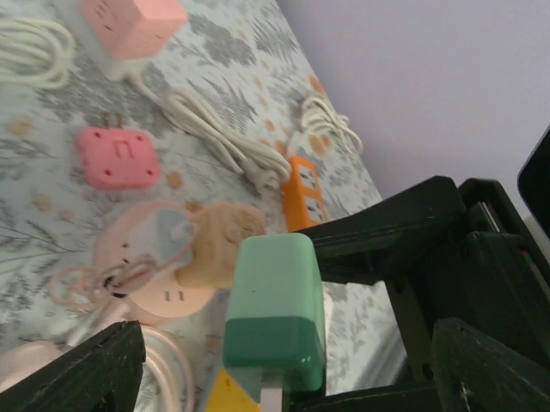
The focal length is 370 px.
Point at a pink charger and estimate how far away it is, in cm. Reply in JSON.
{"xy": [119, 158], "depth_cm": 32.5}
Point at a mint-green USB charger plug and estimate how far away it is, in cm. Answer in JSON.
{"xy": [273, 352], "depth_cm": 10.0}
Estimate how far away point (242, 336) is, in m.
0.105
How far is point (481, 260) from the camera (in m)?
0.137
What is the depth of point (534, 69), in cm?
61.8
